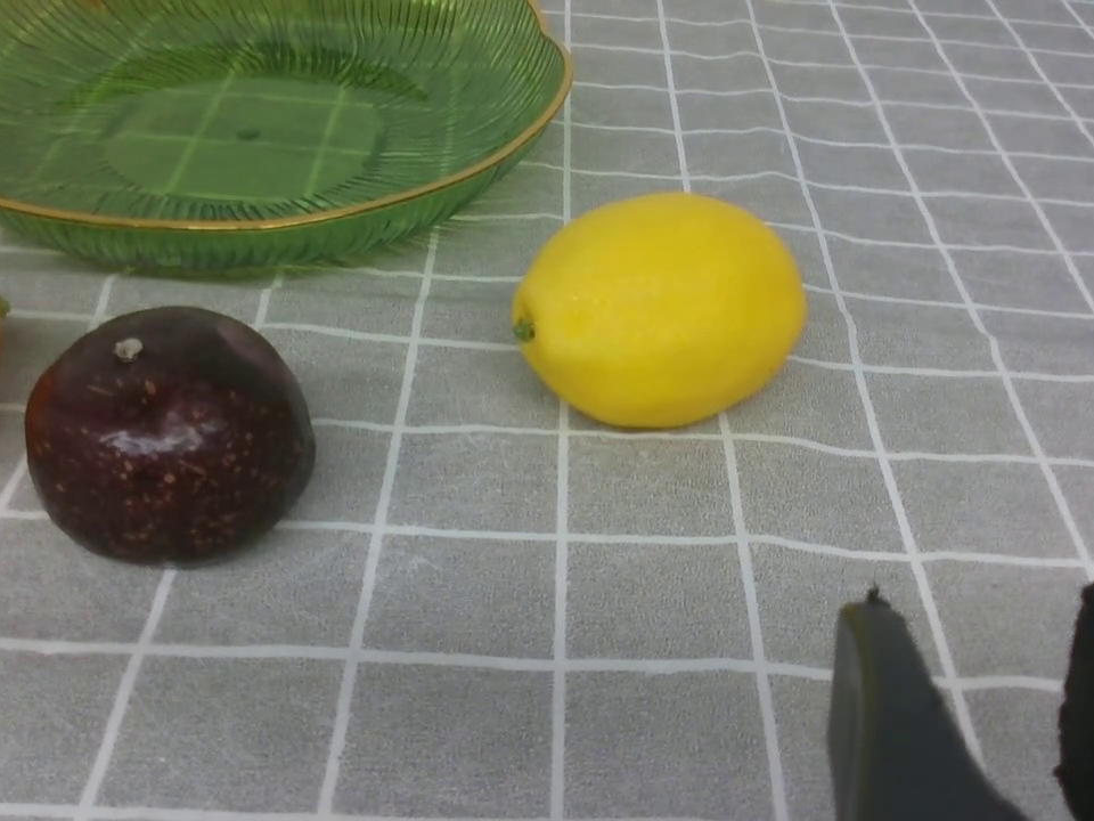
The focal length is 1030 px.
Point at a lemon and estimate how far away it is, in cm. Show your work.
Position in the image: (658, 298)
Endpoints: (529, 364), (791, 254)
Size in pixels = √((791 − 529)² + (364 − 254)²) = 284 px
Actual size ≈ 8.2 cm
Distance = focal length × actual size ÷ size in pixels = 1030 × 8.2 ÷ 284 = 29.7 cm
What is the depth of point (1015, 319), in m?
0.38
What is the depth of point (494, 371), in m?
0.33
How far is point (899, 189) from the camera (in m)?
0.44
